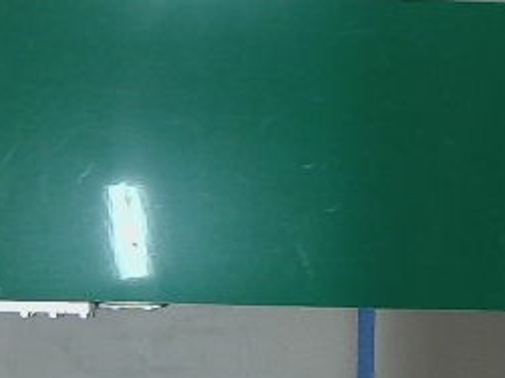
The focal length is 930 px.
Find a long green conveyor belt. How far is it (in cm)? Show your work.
Position in the image: (143, 145)
Endpoints: (469, 309), (475, 3)
Apparent size = sqrt((475 - 469)^2 + (309 - 3)^2) = 306 px
Physical size ≈ 14.7 cm
Depth = focal length * physical size / apparent size = 930 * 14.7 / 306 = 44.7 cm
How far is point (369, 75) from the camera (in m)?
0.441
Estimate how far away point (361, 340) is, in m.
0.528
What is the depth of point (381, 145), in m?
0.446
